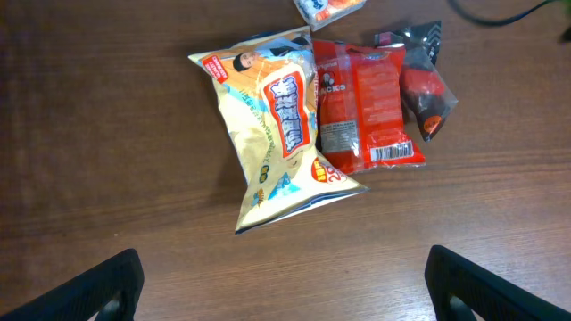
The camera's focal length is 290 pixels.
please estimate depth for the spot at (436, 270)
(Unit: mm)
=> The depth is 89 mm.
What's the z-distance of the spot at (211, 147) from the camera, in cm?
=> Roughly 32.5 cm from the viewpoint.
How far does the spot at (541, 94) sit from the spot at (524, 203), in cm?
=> Roughly 14.8 cm.
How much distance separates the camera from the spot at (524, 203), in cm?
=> 36.1 cm.
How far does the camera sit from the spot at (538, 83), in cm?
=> The depth is 37.9 cm.
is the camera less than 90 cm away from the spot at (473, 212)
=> Yes
